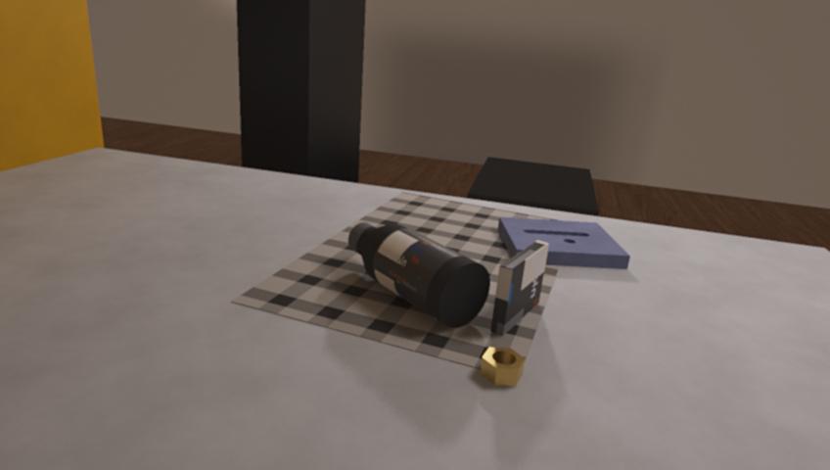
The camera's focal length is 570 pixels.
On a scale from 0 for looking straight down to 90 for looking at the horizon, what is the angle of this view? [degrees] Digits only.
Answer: 70
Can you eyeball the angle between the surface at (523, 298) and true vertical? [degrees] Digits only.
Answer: 0
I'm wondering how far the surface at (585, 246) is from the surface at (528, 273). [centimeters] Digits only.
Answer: 17.2
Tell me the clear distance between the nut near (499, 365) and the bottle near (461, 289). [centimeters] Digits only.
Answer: 4.8
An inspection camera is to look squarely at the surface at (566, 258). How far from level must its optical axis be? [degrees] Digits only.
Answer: 0
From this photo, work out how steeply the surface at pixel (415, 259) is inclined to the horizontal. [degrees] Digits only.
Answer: 45
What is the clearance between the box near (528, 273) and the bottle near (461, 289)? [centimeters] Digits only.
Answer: 1.3
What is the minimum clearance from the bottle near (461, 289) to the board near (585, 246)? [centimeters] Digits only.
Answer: 11.1
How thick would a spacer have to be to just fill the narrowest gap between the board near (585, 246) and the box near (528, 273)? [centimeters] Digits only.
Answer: 8.1
